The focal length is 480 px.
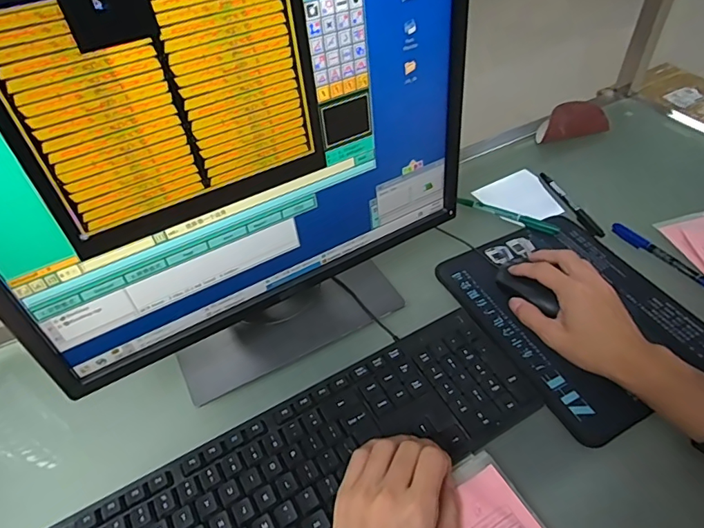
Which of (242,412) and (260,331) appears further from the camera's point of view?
(260,331)

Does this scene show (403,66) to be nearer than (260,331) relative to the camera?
Yes

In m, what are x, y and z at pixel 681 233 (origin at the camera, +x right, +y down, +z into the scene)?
(0.411, -0.038, 0.592)

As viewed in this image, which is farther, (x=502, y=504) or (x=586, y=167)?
(x=586, y=167)

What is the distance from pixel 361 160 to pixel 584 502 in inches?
13.78

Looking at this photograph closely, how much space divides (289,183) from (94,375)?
0.225 metres

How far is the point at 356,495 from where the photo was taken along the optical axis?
348 millimetres

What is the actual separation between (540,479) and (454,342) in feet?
0.463

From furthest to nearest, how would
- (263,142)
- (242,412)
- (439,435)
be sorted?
(242,412), (439,435), (263,142)

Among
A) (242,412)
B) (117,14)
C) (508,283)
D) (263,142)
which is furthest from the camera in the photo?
(508,283)

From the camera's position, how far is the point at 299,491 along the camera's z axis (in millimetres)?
392

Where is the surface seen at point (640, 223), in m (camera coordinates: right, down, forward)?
(0.526, -0.074, 0.867)

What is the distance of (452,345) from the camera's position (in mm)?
480

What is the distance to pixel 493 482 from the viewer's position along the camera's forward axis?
0.396 metres

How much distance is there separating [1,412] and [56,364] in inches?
10.34

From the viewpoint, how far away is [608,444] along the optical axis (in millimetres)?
424

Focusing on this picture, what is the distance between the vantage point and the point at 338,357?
50.4cm

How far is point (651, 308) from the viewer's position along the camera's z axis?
525 mm

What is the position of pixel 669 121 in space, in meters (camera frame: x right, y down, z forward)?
(0.525, -0.235, 0.785)

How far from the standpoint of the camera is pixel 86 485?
0.643 m

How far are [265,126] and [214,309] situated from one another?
170mm

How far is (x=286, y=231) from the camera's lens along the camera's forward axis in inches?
16.80

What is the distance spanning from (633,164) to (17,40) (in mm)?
901
